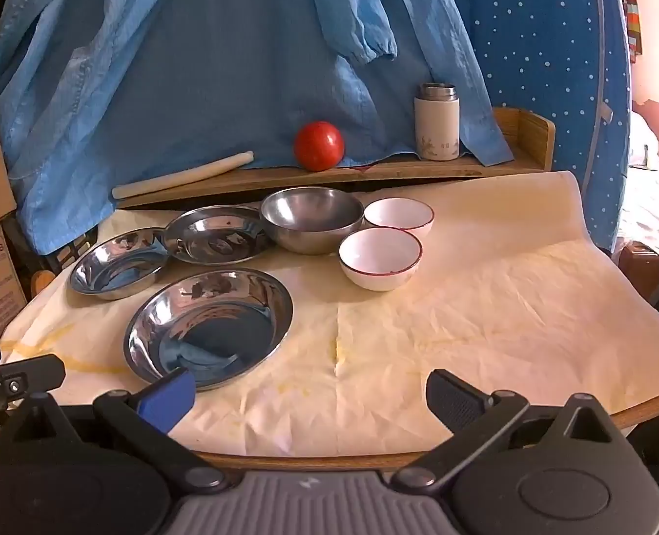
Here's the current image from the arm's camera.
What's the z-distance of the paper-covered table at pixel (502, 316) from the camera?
31.8 cm
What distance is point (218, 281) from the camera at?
38.0 cm
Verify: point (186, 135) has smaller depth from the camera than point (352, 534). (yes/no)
no
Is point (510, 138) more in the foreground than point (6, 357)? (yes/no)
no
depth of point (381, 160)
50.7 cm
